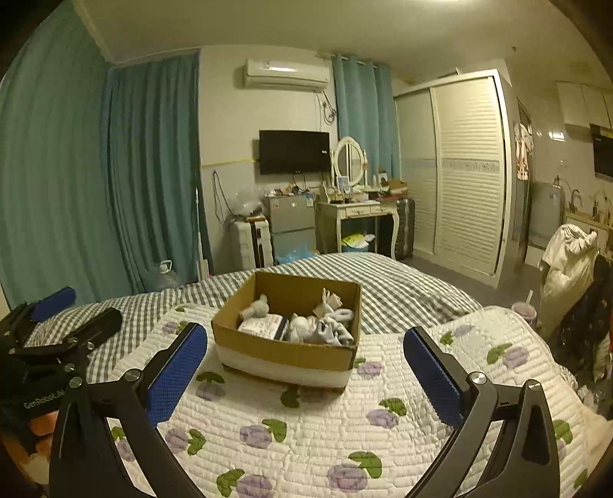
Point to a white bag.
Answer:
(567,261)

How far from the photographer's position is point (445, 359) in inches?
2.94

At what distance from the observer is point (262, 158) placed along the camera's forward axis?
2.011 metres

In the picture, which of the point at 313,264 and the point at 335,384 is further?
the point at 313,264

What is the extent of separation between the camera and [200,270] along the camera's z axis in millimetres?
1980

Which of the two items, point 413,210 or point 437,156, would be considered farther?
point 413,210

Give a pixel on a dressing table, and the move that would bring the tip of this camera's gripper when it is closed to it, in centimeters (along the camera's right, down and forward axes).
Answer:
(356,215), offset (47.7, -42.6, 200.7)

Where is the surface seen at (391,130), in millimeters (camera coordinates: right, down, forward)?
(1048, -1532, 2439)

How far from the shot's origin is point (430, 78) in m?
2.111

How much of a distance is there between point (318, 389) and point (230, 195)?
6.615 ft

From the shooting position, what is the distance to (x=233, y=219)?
1951 millimetres

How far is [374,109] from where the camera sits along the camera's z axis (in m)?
2.284

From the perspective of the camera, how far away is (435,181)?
2.184m

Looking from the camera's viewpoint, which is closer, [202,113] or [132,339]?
[132,339]

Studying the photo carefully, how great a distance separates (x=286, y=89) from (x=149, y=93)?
1379 mm

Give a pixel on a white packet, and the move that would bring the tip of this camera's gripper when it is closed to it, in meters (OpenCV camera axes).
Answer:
(263, 326), offset (-0.075, 0.085, 0.271)

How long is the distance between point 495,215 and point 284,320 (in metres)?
2.156

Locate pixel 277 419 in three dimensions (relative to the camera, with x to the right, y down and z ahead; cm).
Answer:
(-4.0, 23.5, 28.3)

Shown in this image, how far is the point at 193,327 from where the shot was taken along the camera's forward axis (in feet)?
0.324

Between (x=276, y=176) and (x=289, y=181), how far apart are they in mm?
132
